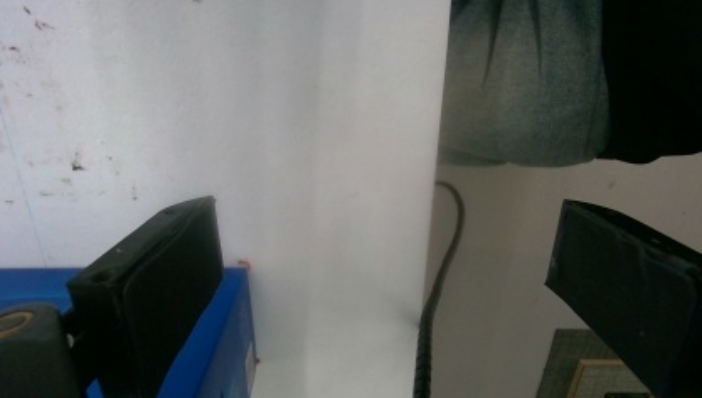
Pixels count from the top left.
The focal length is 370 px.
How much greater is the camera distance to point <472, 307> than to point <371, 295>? 79.4 centimeters
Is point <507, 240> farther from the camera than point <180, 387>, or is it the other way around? point <507, 240>
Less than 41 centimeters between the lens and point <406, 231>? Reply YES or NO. YES
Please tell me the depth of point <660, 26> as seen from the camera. 31.2 centimeters
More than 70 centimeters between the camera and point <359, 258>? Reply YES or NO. NO
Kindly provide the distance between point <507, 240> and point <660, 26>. 79.3 centimeters
